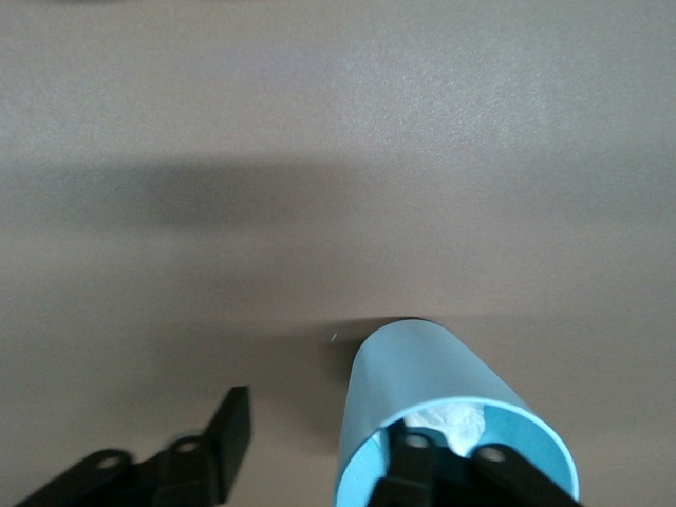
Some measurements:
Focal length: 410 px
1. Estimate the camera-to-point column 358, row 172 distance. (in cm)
It's roughly 17.8 cm from the lens.
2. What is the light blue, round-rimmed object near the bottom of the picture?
It looks like a cup tilted so that its open end faces the camera.
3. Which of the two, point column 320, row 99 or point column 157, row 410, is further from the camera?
The more distant is point column 157, row 410.
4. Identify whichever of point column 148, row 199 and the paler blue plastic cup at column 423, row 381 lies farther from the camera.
Point column 148, row 199.
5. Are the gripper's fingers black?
Yes, both of the gripper's fingers are black.
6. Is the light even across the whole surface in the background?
No, there are soft dark shadows on it, and the upper right looks brighter.
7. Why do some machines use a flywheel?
A flywheel stores energy as it spins, which helps keep the machine's speed steady.
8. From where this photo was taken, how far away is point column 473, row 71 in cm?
Around 16.8 cm.
